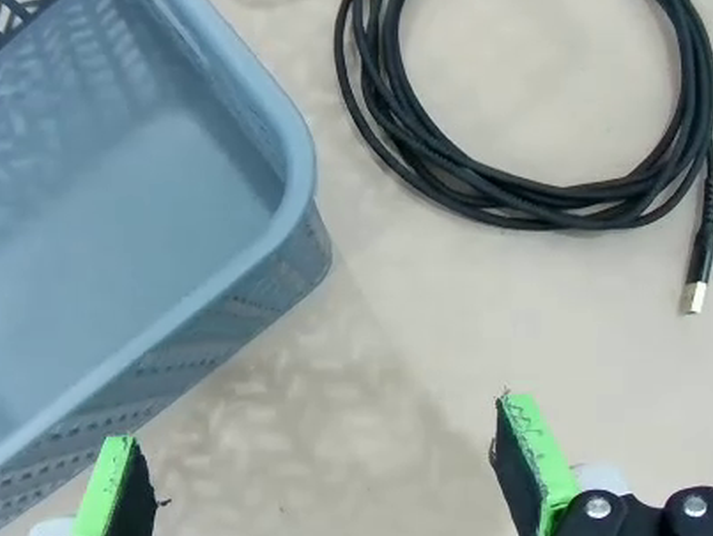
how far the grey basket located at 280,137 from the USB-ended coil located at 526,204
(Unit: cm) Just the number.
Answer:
14.0
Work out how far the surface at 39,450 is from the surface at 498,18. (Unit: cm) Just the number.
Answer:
24.9
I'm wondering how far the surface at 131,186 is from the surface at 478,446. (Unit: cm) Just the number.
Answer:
18.8
